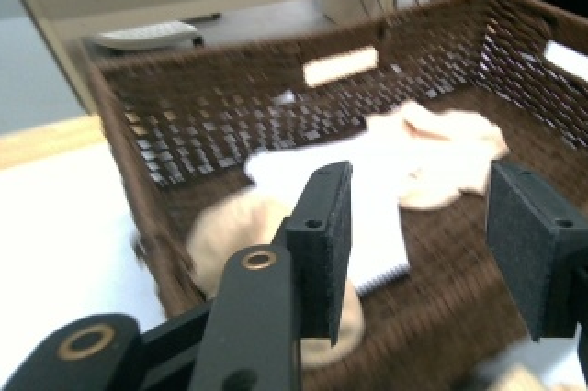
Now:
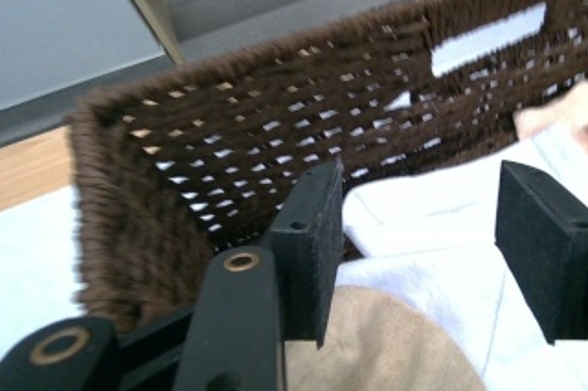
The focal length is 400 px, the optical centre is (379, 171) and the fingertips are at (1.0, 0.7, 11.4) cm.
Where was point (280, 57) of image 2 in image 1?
[212, 58]
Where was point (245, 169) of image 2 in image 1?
[184, 132]
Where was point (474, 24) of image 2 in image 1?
[329, 53]
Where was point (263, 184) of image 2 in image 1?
[193, 144]
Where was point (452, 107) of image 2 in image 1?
[322, 106]
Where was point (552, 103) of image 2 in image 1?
[390, 112]
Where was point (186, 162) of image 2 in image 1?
[148, 120]
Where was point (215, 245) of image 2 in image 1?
[161, 190]
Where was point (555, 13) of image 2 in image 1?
[382, 54]
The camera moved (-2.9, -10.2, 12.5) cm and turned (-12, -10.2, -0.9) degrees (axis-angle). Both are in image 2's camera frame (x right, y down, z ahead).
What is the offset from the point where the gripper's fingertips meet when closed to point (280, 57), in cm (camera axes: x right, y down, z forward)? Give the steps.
Match in image 1: (212, 58)
Lens distortion: small
With the camera's turn undone = (212, 58) rotated by (12, 10.2, 0.9) degrees = (283, -32)
Shift in y = -32 - 57 = -89 px
Pixels from centre = -32 - 171 = -203 px
Depth = (focal length · move down - pixels from centre · move ahead) / shift = (400 · (-10.2) - (-203) · 12.5) / (-89) = (-4080 - (-2537.5)) / (-89) = -1542.5 / (-89) = 17.3 cm
Right of the camera = (x - centre x) · depth / focal length = (280 - 379) · 17.3 / 400 = -4.3 cm
Down from the camera = (y - centre y) · depth / focal length = (57 - 171) · 17.3 / 400 = -4.9 cm
Offset = (right, down, depth) - fingertips = (-4.3, -4.9, 17.3) - (1.0, 0.7, 11.4) = (-5.3, -5.6, 5.9) cm
Would closing now pinch that exact spot? no
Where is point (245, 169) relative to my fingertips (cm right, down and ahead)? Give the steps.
Match in image 1: (184, 132)
Lens distortion: small
With the camera's turn undone = (184, 132) rotated by (12, 10.2, 0.9) degrees = (261, 47)
Shift in y = 47 - 169 = -122 px
Pixels from centre = 47 - 171 = -124 px
Depth = (focal length · move down - pixels from centre · move ahead) / shift = (400 · (-10.2) - (-124) · 12.5) / (-122) = (-4080 - (-1550)) / (-122) = -2530 / (-122) = 20.7 cm
Right of the camera = (x - centre x) · depth / focal length = (245 - 379) · 20.7 / 400 = -6.9 cm
Down from the camera = (y - centre y) · depth / focal length = (169 - 171) · 20.7 / 400 = -0.1 cm
Offset = (right, down, depth) - fingertips = (-6.9, -0.1, 20.7) - (1.0, 0.7, 11.4) = (-7.9, -0.8, 9.3) cm
Would closing now pinch that exact spot? no
